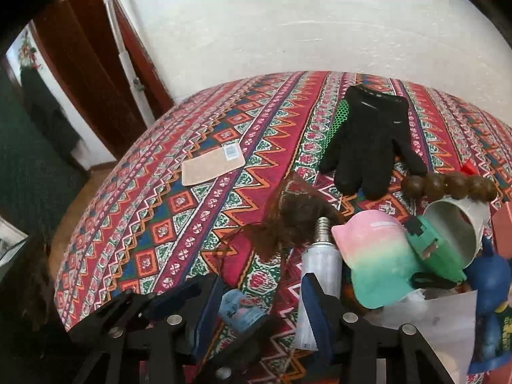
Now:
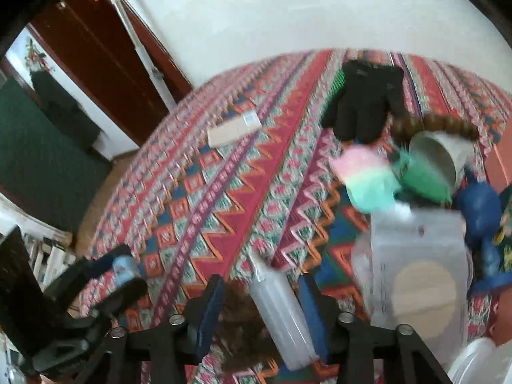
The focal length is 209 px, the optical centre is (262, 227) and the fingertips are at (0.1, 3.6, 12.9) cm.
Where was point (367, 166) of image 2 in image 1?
[378, 239]
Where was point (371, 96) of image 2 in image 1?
[379, 137]
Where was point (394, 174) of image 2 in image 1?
[411, 248]
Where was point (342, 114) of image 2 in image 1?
[345, 158]
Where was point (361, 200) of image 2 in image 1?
[369, 287]
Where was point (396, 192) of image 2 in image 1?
[411, 273]
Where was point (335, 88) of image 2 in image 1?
[337, 122]
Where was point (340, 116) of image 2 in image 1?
[343, 160]
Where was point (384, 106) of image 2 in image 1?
[394, 152]
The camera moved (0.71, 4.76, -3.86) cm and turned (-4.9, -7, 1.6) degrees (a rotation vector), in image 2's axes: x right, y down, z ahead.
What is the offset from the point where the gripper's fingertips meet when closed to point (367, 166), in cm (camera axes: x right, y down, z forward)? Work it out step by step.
Same point in image 1: (378, 239)
Lens distortion: too large to triangulate
Estimated depth ≈ 15.6 cm
Right of the camera ≈ 8.9 cm
Down from the camera ≈ -5.2 cm
From the fingertips = (right, down, depth) - fingertips = (8.9, -5.2, 15.6) - (0.1, 3.6, 12.9) = (8.8, -8.8, 2.7) cm
If I closed now, would that point be between the fingertips? no
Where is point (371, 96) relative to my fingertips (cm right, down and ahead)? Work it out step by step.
Same point in image 1: (379, 137)
Lens distortion: too large to triangulate
Estimated depth ≈ 19.3 cm
Right of the camera ≈ 13.4 cm
Down from the camera ≈ -16.1 cm
From the fingertips = (right, down, depth) - fingertips = (13.4, -16.1, 19.3) - (0.1, 3.6, 12.9) = (13.3, -19.7, 6.4) cm
If I closed now, would that point be between the fingertips? no
